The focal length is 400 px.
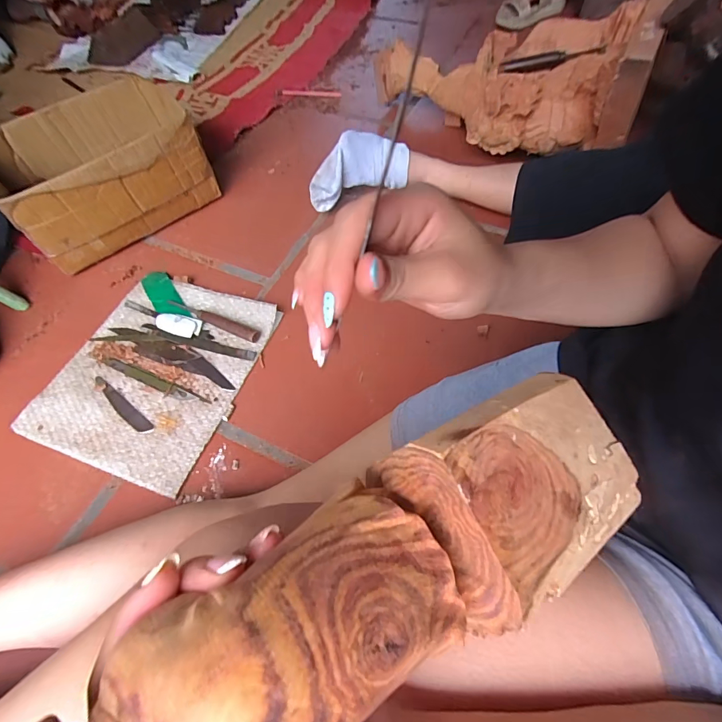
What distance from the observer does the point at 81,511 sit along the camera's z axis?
51.6cm

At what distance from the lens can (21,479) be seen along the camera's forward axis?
1.777 feet

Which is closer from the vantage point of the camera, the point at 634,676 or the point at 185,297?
the point at 634,676

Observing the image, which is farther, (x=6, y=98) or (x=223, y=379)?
(x=6, y=98)

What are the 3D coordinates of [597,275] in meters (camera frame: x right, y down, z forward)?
(0.166, -0.060, 0.276)

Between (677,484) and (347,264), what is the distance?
25.6cm

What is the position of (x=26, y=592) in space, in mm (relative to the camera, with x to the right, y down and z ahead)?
(-321, 223, 388)

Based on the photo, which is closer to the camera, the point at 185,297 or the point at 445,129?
the point at 185,297

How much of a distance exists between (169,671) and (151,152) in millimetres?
772

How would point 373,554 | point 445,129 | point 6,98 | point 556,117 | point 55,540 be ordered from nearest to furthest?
point 373,554
point 55,540
point 556,117
point 445,129
point 6,98

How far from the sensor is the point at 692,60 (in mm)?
594

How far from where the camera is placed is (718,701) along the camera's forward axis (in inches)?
8.36

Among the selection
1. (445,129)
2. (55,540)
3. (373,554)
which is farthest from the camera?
(445,129)

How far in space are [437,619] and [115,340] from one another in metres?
0.665

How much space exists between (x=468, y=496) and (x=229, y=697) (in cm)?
9.8

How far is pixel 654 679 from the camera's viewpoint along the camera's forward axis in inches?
8.34

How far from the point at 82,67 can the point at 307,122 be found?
0.780 meters

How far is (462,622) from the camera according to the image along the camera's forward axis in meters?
0.147

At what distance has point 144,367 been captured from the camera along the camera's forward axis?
0.612 m

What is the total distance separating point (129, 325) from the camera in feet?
2.167

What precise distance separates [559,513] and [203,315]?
1.965ft

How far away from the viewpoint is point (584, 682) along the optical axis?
0.201 metres

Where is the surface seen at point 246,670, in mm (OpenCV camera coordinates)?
(-31, 83, 107)
